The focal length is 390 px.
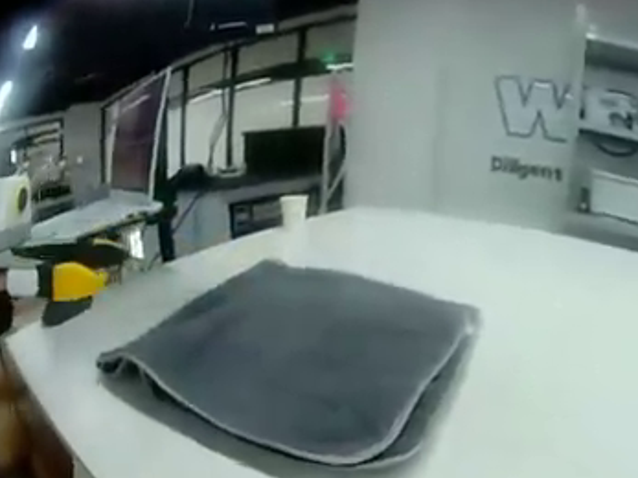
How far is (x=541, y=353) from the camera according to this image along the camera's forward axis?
36.0 cm

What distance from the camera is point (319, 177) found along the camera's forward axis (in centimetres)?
307.1

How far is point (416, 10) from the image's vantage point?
260.8cm

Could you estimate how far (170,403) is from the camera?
0.316 m

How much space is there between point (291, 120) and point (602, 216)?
3076 mm

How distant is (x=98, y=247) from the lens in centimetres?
37.9

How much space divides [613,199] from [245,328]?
7.702 feet

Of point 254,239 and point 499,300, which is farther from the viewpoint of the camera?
point 254,239

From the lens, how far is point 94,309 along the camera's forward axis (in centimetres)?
55.5

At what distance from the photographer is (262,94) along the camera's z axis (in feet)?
13.721

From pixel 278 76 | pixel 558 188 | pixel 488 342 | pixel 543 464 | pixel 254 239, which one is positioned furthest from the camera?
pixel 278 76

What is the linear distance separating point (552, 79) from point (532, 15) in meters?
0.551

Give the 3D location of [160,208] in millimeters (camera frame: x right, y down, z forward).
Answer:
(-287, -67, 667)

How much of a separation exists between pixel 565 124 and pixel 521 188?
0.593m

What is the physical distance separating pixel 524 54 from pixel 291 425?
293.6 centimetres

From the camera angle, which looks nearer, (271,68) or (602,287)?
(602,287)

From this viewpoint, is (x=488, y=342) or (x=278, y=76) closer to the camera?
(x=488, y=342)

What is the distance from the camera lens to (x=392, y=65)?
2.773 m

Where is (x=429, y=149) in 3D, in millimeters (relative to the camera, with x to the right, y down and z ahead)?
(775, -683, 2766)

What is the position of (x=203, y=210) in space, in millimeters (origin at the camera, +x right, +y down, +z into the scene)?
(-736, -205, 2402)

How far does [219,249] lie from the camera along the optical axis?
85.8cm

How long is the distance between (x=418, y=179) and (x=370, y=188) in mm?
380

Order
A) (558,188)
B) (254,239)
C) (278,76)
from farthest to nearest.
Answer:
(278,76)
(558,188)
(254,239)
